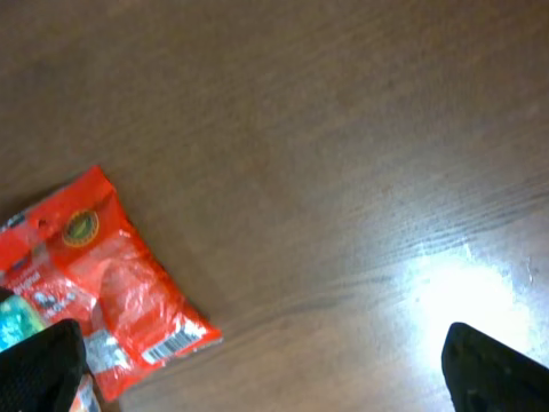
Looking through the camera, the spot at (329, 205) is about 297 mm away.
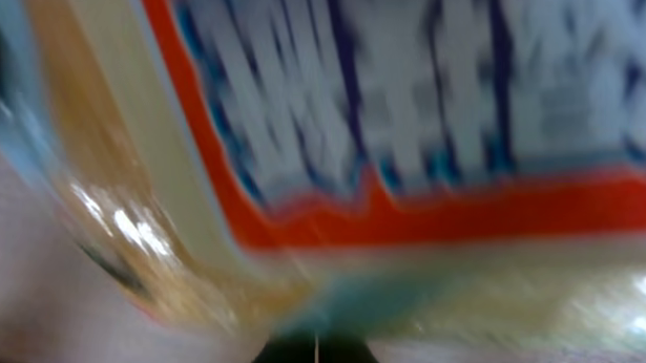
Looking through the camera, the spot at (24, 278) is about 166 mm away.
